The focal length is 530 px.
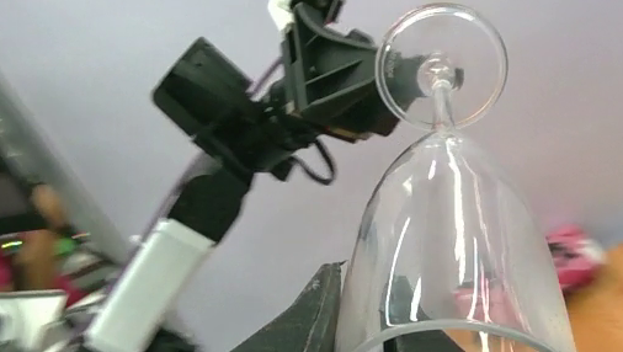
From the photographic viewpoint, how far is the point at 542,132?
2.825 ft

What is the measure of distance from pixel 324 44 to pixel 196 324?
2.203 ft

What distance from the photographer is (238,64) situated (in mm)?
790

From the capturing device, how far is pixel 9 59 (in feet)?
2.528

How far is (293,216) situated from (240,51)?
0.271 m

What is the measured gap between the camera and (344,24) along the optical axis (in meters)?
0.780

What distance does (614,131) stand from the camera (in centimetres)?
86.9

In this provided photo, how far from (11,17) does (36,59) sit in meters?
0.055

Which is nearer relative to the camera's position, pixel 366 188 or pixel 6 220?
pixel 6 220

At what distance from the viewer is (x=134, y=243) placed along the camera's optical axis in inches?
34.15

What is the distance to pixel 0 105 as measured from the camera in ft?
2.537

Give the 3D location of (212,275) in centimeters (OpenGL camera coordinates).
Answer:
(-16.2, -16.7, -91.0)

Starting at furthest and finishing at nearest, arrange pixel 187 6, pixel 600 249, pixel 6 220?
pixel 600 249 → pixel 187 6 → pixel 6 220

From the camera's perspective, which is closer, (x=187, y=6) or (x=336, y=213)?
(x=187, y=6)

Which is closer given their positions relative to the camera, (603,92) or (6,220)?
(6,220)

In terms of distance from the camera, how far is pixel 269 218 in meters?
0.880

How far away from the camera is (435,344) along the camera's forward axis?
0.281 ft

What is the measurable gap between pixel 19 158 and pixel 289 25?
523mm

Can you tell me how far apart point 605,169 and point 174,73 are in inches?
30.52

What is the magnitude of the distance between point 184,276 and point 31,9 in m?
0.444

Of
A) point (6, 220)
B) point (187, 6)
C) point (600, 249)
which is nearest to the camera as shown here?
point (6, 220)

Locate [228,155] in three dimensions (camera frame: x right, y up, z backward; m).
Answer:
(-0.071, 0.017, -0.484)

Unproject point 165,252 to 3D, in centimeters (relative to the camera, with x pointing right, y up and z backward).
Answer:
(-13.7, -7.4, -52.5)
